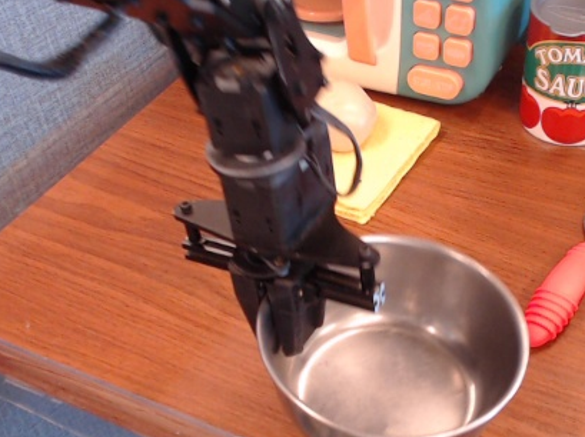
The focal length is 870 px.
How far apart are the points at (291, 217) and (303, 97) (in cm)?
5.2
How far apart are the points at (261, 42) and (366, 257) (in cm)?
9.5
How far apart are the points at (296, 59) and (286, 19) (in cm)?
1.9
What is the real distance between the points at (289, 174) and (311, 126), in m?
0.023
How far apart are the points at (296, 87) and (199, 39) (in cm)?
4.4
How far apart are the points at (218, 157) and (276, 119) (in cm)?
3.0
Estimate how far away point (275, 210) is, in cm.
35.4
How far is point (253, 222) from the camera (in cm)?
36.5
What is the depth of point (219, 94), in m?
0.326
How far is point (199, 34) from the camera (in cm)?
33.5
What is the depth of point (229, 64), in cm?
32.8
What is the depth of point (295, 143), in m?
0.345
